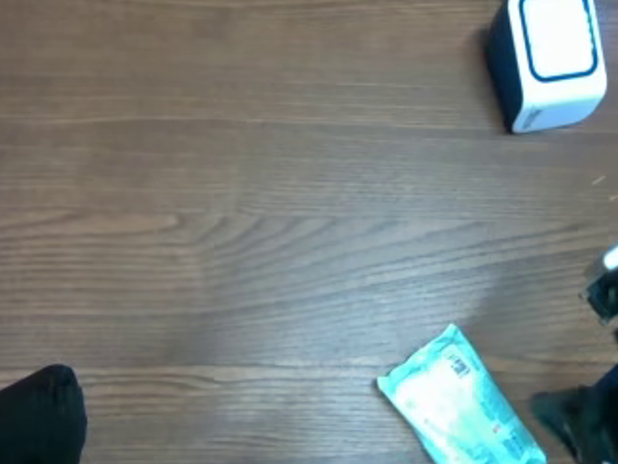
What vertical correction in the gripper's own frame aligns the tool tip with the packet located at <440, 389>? Move 30.3 centimetres down.
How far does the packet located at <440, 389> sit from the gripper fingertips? The gap is 43.5 centimetres.
